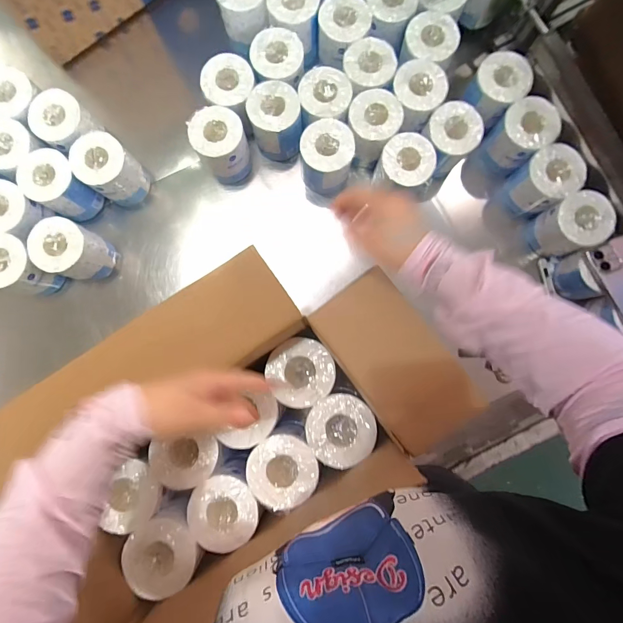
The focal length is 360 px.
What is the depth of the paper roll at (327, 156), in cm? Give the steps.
Edges: (325, 118), (325, 206)
Physical size ≈ 17.3 cm
Apparent size = 206 − 118 = 88 px
Distance from the camera = focal length × physical size / apparent size = 360 × 17.3 / 88 = 70.8 cm
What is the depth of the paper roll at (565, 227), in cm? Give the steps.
Edges: (526, 244), (615, 210)
Physical size ≈ 18.9 cm
Apparent size = √((615 − 526)² + (244 − 210)²) = 95 px
Distance from the camera = focal length × physical size / apparent size = 360 × 18.9 / 95 = 71.6 cm
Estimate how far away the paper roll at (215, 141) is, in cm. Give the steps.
Edges: (208, 106), (233, 186)
Physical size ≈ 16.7 cm
Apparent size = √((233 − 208)² + (186 − 106)²) = 84 px
Distance from the camera = focal length × physical size / apparent size = 360 × 16.7 / 84 = 71.6 cm
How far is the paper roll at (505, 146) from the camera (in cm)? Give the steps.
Edges: (462, 183), (555, 107)
Physical size ≈ 25.4 cm
Apparent size = √((555 − 462)² + (183 − 107)²) = 120 px
Distance from the camera = focal length × physical size / apparent size = 360 × 25.4 / 120 = 76.2 cm
